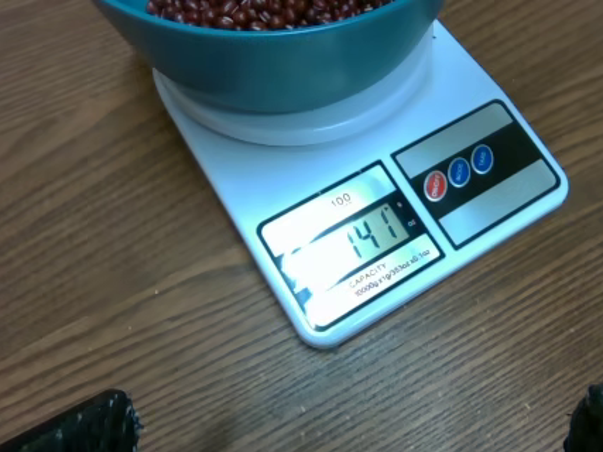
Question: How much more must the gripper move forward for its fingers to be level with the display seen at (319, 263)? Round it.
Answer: 11cm.

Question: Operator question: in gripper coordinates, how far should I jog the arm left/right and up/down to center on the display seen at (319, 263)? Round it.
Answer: Move 2cm to the left and 2cm down.

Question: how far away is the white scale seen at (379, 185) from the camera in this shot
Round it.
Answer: About 22cm.

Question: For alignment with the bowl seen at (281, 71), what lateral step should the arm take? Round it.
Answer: 3cm to the left, more or less.

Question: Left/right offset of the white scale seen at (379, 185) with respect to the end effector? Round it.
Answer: It's 1cm to the right.

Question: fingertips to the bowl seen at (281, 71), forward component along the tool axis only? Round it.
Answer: About 10cm, forward only.

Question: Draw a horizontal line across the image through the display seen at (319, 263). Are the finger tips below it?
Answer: Yes.

